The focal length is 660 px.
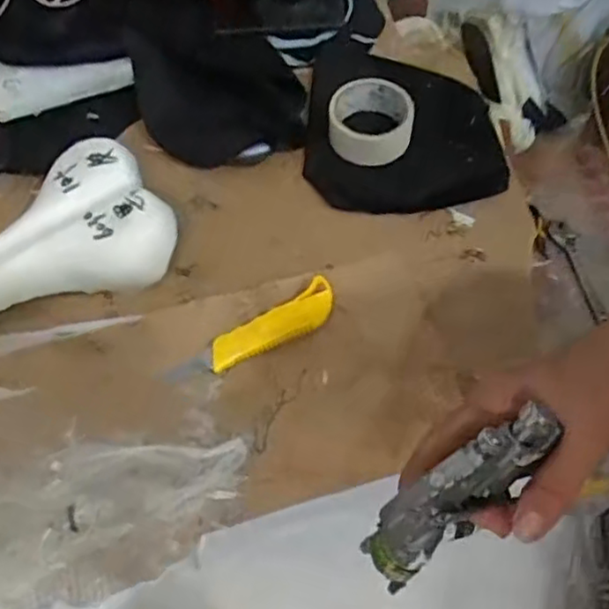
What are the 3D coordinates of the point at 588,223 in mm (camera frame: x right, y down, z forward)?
(660, -189, 1522)

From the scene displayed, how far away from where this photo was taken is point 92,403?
24.01 inches

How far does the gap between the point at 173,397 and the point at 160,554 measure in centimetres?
13.5

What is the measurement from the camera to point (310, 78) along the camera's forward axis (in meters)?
0.803

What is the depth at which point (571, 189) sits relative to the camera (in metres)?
1.633

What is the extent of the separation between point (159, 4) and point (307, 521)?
58.5 cm

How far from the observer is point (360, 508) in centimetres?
55.8

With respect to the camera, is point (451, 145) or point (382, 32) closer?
point (451, 145)

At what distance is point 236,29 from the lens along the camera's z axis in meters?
0.784

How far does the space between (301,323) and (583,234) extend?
3.685 feet

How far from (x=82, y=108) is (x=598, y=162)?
50.84 inches

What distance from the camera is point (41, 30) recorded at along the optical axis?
79.2 cm

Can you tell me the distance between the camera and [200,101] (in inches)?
30.18

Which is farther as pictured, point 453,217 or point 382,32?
point 382,32

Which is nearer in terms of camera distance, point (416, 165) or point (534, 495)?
point (534, 495)

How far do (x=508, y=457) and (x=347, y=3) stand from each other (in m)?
0.721

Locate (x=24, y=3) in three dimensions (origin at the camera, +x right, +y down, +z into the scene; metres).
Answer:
(-0.331, -0.357, 0.790)

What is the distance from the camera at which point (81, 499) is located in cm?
57.0

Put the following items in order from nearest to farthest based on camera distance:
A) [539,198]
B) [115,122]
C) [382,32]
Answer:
[115,122]
[382,32]
[539,198]

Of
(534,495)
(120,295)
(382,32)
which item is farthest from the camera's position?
(382,32)

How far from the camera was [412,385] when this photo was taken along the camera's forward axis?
1.998 ft

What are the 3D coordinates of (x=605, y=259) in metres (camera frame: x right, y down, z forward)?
(0.692, -0.104, 1.507)

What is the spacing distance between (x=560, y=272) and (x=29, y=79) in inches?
45.81
